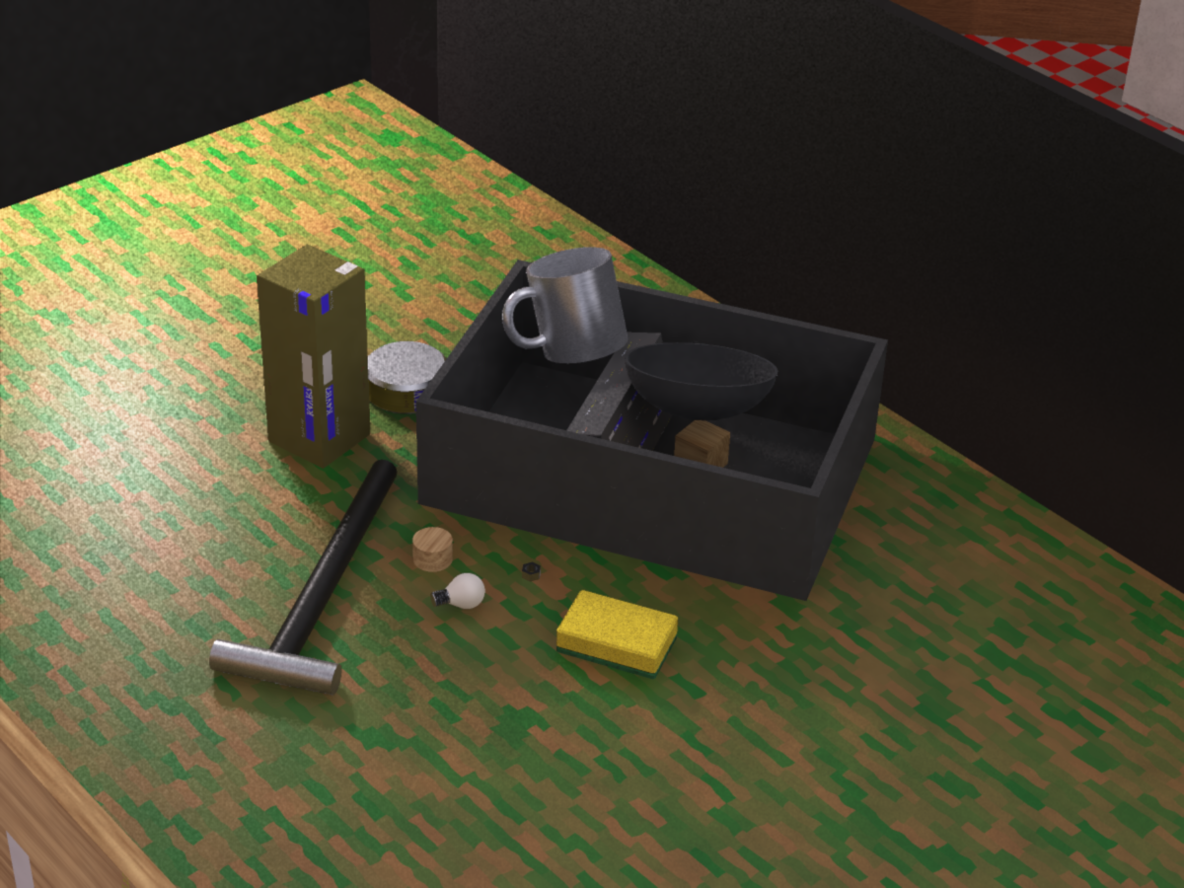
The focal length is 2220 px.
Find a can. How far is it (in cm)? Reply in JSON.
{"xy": [402, 374], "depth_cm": 220.8}
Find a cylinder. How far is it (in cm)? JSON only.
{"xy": [432, 549], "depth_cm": 201.3}
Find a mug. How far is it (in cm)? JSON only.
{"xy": [571, 306], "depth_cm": 210.7}
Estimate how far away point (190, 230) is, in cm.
247.6
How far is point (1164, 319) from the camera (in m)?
2.10
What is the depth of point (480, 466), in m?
2.05
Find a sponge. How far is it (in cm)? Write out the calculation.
Location: (617, 634)
Endpoints: (563, 619), (670, 649)
Apparent span = √((670 - 563)² + (649 - 619)²) = 111 px
Real span ≈ 9.7 cm
Distance = focal length · real span / apparent span = 2220 · 9.7 / 111 = 194.0 cm
